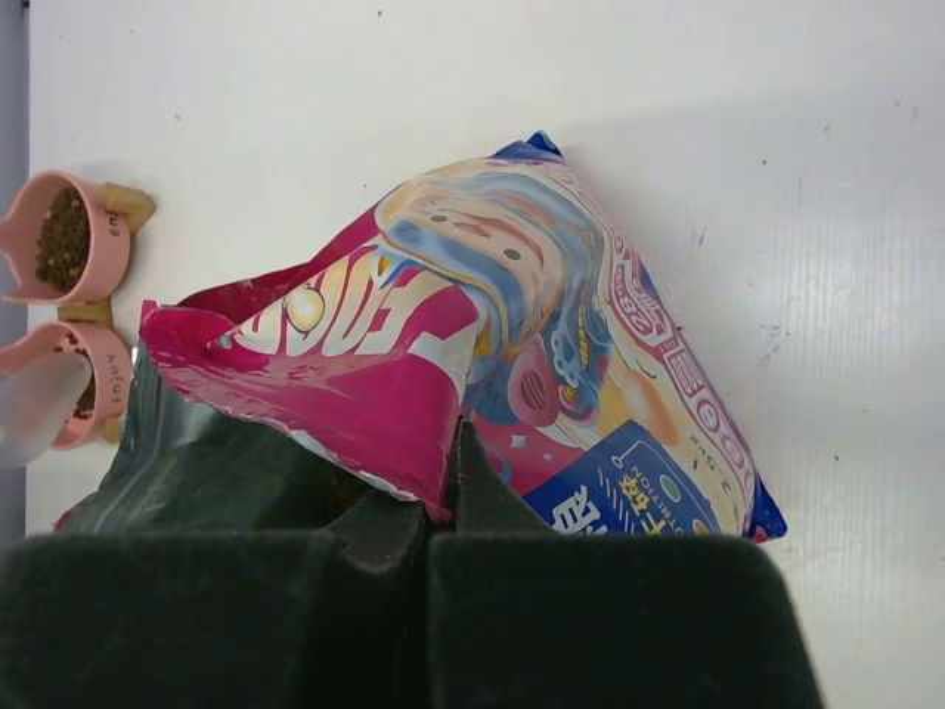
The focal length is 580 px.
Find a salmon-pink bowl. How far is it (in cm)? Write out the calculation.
Location: (21, 228)
Opposite edges: (64, 173), (64, 302)
Size in pixels = 302 − 173 = 129 px
Physical size ≈ 12.7 cm
Distance = focal length × physical size / size in pixels = 580 × 12.7 / 129 = 57.1 cm
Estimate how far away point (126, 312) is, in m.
0.595
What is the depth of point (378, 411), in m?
0.111
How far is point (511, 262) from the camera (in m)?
0.181
